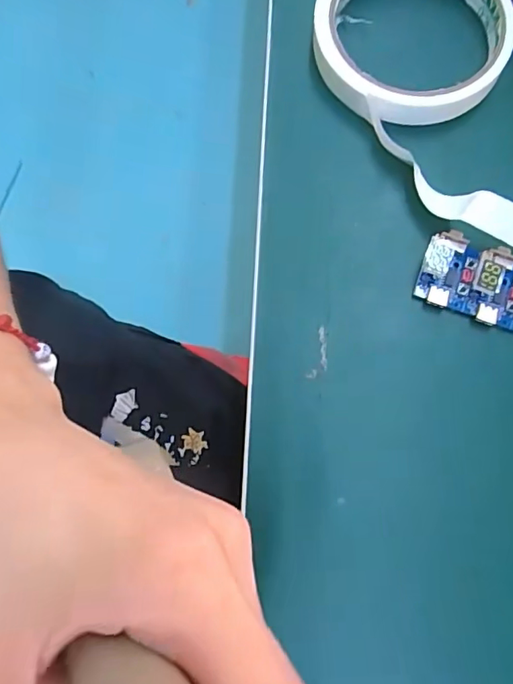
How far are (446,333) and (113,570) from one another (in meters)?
0.157

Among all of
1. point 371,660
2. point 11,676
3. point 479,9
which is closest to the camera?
point 11,676

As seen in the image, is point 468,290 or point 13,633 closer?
point 13,633

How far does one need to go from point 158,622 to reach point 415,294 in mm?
158

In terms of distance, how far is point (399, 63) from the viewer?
265 millimetres

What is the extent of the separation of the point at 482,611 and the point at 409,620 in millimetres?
28

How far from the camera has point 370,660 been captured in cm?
19.8

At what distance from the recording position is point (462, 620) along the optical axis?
0.197 metres

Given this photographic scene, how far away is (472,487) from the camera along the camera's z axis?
0.203 meters

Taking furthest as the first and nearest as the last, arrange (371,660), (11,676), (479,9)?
1. (479,9)
2. (371,660)
3. (11,676)

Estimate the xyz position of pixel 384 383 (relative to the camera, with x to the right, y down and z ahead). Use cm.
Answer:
(5.4, 1.7, 21.1)

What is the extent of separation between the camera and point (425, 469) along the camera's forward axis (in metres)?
0.207

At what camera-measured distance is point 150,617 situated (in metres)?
0.116

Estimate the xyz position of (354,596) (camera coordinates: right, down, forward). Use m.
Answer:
(0.040, 0.100, 0.206)

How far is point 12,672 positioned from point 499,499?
0.171 meters

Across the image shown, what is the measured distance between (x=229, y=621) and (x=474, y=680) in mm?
131

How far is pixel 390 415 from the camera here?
21.0 centimetres

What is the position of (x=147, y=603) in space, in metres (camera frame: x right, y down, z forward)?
(-0.022, 0.055, 0.116)

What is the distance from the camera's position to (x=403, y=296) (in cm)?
21.8

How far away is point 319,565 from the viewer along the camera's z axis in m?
0.211

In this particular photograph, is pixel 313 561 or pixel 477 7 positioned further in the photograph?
pixel 477 7

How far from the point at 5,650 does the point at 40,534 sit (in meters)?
0.023

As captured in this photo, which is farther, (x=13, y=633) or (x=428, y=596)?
(x=428, y=596)
